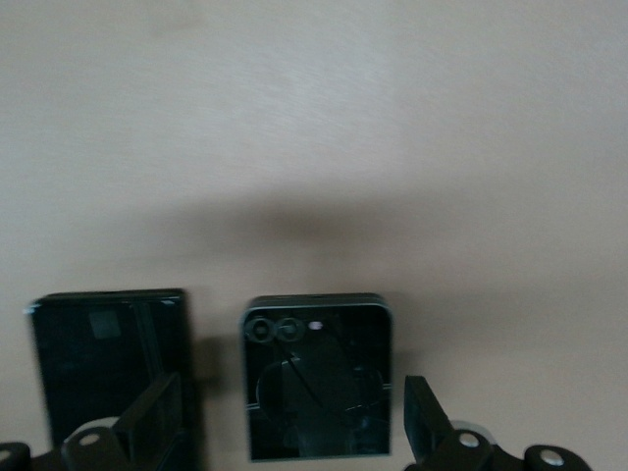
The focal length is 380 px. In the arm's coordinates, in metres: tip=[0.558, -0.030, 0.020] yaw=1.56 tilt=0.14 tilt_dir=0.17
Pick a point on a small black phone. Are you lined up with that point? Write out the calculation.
Small black phone: at (317, 348)
Spot straight below the gripper: (293, 371)
Gap right in the image ≈ 0.011 m
Gap up in the image ≈ 0.011 m
Image right, in the arm's axes = (cos(yaw), sin(yaw)) = (cos(1.56), sin(1.56)) = (0.011, 1.000)
Image up, in the arm's axes = (-sin(yaw), cos(yaw)) = (-1.000, 0.011)
Move = gap right × image right + gap up × image up = 0.011 × (0.011, 1.000) + 0.011 × (-1.000, 0.011) = (-0.011, 0.011) m
New position = tip + move = (0.558, -0.030) + (-0.011, 0.011) = (0.547, -0.019) m
Distance to move = √((-0.011)² + 0.011²) = 0.016 m
Lined up (within 0.02 m)? 0.016 < 0.02, so yes
